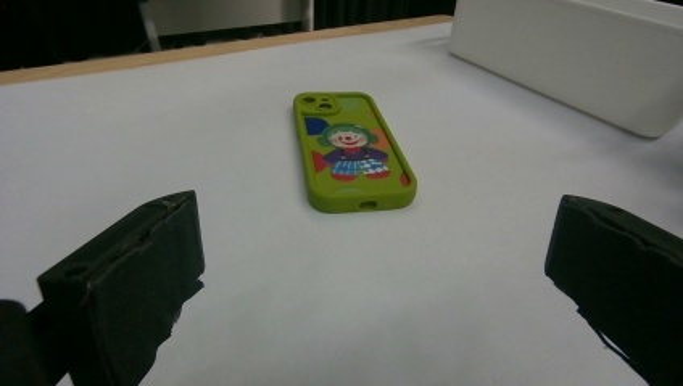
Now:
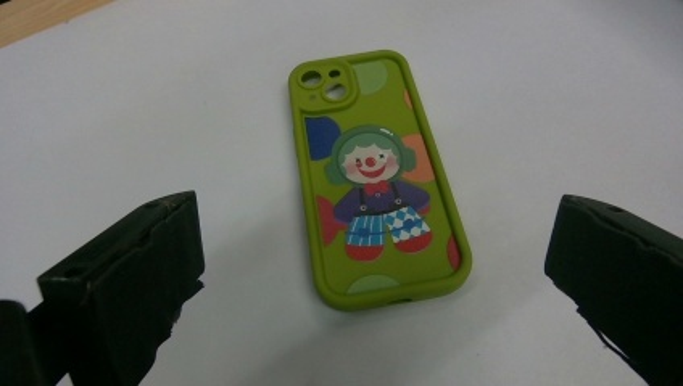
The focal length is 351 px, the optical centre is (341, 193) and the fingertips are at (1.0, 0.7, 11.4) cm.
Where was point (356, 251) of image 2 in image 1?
[338, 176]
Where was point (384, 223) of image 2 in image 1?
[358, 165]
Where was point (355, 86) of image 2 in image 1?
[338, 105]
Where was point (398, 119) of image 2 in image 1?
[367, 122]
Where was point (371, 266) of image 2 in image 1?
[348, 184]
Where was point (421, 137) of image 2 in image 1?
[381, 130]
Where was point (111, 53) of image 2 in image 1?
[164, 84]
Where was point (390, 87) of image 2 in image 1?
[361, 109]
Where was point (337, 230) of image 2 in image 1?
[325, 166]
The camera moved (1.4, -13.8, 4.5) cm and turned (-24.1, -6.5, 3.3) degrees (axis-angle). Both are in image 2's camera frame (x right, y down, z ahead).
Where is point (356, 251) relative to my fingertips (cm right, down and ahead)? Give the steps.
In image 1: (338, 176)
Lens distortion: small
Corrected for the turn = (338, 176) rotated by (24.1, 6.5, -3.3) degrees = (375, 13)
Parallax in y = 13 - 251 = -238 px
Pixels from centre = 13 - 193 = -180 px
Depth = (focal length × move down - pixels from centre × move ahead) / parallax = (351 × (-13.8) - (-180) × 4.5) / (-238) = (-4843.8 - (-810)) / (-238) = -4033.8 / (-238) = 16.9 cm
Right of the camera = (x - centre x) × depth / focal length = (356 - 341) × 16.9 / 351 = 0.7 cm
Down from the camera = (y - centre y) × depth / focal length = (251 - 193) × 16.9 / 351 = 2.8 cm
From the fingertips = (right, down, depth) - fingertips = (0.7, 2.8, 16.9) - (1.0, 0.7, 11.4) = (-0.3, 2.1, 5.5) cm
Is that point where the fingertips would close? no
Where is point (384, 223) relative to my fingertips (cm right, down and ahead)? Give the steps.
In image 1: (358, 165)
Lens distortion: small
Corrected for the turn = (358, 165) rotated by (24.1, 6.5, -3.3) degrees = (397, -3)
Parallax in y = -3 - 223 = -226 px
Pixels from centre = -3 - 193 = -196 px
Depth = (focal length × move down - pixels from centre × move ahead) / parallax = (351 × (-13.8) - (-196) × 4.5) / (-226) = (-4843.8 - (-882)) / (-226) = -3961.8 / (-226) = 17.5 cm
Right of the camera = (x - centre x) × depth / focal length = (384 - 341) × 17.5 / 351 = 2.1 cm
Down from the camera = (y - centre y) × depth / focal length = (223 - 193) × 17.5 / 351 = 1.5 cm
From the fingertips = (right, down, depth) - fingertips = (2.1, 1.5, 17.5) - (1.0, 0.7, 11.4) = (1.1, 0.8, 6.1) cm
Is that point where the fingertips would close? no
